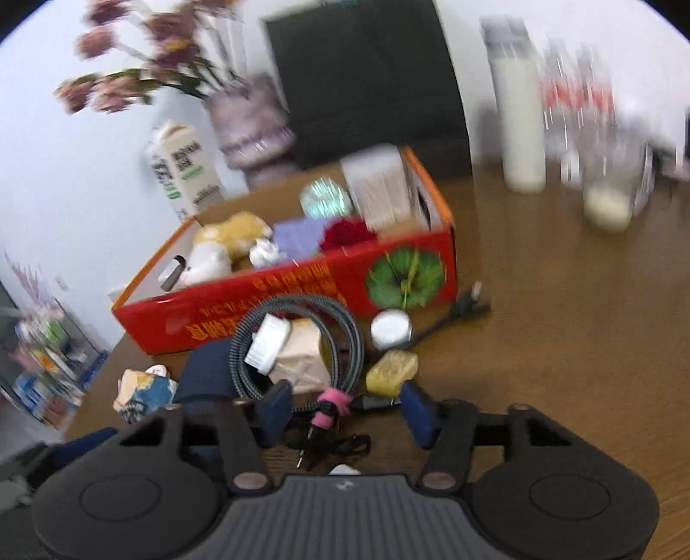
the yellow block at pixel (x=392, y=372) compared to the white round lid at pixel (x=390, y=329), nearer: the yellow block
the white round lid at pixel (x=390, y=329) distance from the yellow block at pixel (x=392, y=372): 0.044 m
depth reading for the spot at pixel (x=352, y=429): 0.188 m
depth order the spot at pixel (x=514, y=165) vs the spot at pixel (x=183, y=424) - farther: the spot at pixel (x=514, y=165)
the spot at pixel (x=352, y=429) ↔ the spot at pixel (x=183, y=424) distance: 0.129 m
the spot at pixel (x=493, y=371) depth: 0.188 m
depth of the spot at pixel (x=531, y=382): 0.173 m
